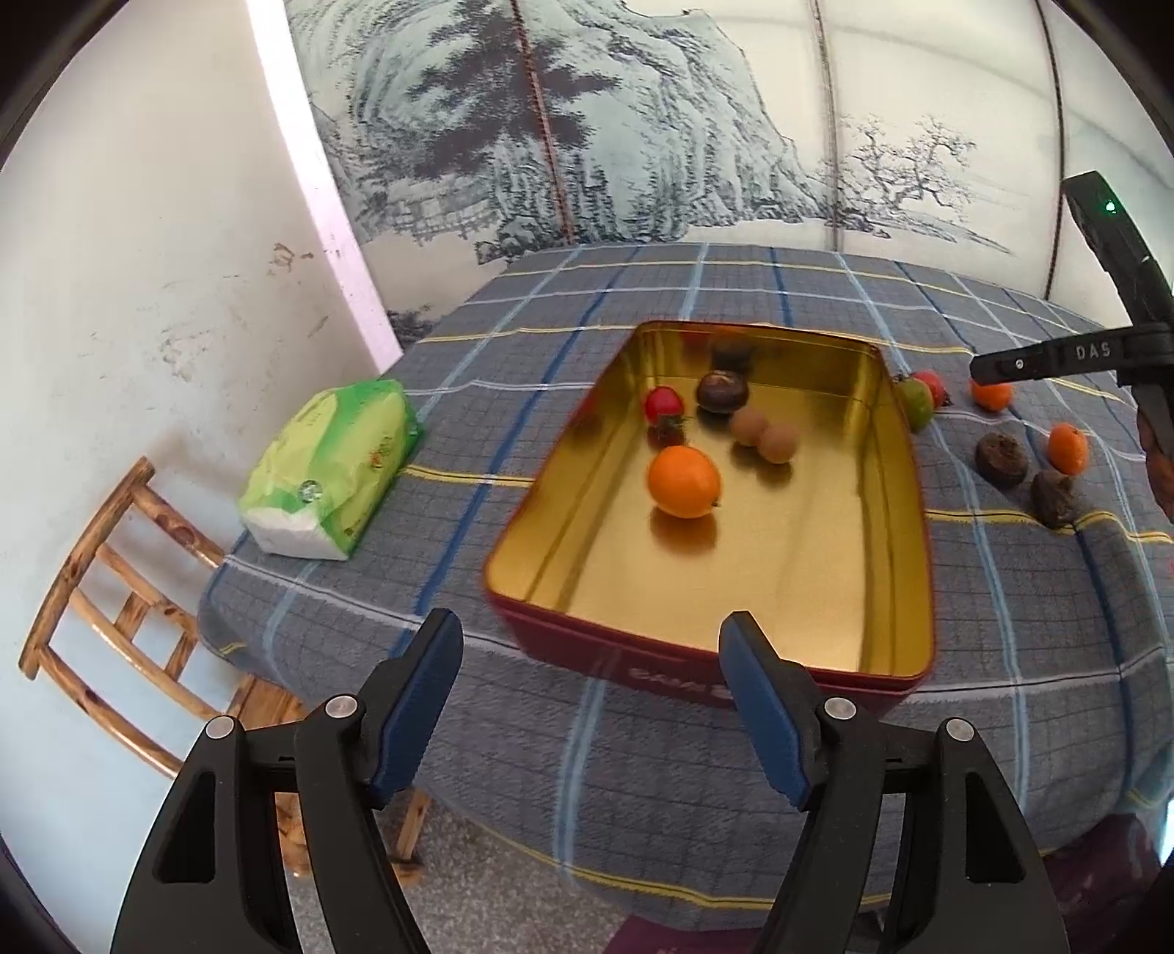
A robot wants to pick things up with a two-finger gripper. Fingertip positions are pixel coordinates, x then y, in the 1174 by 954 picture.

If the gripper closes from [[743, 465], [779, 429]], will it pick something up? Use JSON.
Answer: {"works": true}

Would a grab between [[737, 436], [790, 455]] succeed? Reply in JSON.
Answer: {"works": false, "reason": "too_narrow"}

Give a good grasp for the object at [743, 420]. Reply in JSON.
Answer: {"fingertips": [[718, 432], [808, 460]]}

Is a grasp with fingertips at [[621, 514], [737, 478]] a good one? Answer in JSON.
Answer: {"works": true}

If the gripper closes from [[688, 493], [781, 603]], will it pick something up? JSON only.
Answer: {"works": false, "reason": "finger_hits_object"}

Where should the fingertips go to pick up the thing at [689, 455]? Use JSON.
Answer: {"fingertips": [[630, 503], [740, 500]]}

